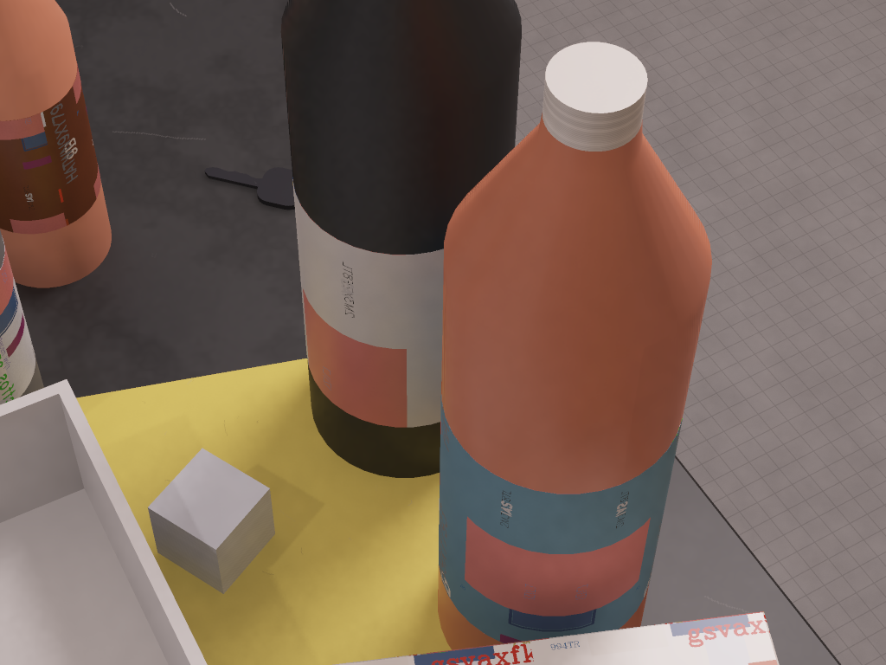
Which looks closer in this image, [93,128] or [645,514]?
[645,514]

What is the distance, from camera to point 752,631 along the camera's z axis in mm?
665

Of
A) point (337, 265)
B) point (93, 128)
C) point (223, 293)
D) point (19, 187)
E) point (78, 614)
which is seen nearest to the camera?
point (337, 265)

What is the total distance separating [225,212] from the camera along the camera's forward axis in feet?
2.97

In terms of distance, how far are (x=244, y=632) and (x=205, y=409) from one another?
4.70 inches

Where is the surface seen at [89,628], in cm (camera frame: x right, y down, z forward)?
(-15.0, 12.5, 75.5)

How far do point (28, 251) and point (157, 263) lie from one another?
0.215 ft

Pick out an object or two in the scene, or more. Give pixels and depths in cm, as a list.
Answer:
- block [212, 520]: 74.9 cm

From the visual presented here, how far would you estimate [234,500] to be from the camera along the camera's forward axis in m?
0.76

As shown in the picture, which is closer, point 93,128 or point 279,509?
point 279,509

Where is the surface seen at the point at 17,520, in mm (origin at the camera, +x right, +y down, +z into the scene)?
(-188, 83, 788)

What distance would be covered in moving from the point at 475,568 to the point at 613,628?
68 mm

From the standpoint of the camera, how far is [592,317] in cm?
55.2

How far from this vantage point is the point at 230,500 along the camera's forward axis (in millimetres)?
756

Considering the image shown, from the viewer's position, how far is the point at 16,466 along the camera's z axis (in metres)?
0.76

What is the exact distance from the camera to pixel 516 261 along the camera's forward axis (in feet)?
1.81

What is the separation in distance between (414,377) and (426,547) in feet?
0.28

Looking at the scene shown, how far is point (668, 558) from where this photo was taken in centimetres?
78.3
